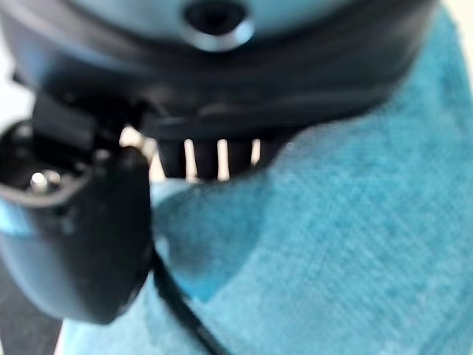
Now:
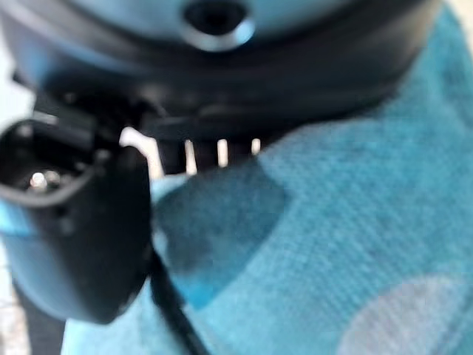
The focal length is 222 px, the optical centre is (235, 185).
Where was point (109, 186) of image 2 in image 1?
on the gripper
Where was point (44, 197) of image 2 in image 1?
on the gripper
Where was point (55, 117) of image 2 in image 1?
moved
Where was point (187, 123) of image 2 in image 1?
on the gripper
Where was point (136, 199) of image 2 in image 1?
on the gripper
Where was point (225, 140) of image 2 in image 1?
on the gripper
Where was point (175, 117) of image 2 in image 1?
on the gripper
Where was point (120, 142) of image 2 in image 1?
on the gripper
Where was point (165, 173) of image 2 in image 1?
on the gripper
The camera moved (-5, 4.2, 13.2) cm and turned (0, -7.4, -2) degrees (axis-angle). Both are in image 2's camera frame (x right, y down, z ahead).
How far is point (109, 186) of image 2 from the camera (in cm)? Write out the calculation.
Match in image 1: it moves with the camera, so can't triangulate
Depth by eye ~ 5.8 cm
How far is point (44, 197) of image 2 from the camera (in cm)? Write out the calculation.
Match in image 1: it moves with the camera, so can't triangulate
Depth by eye ~ 4.9 cm
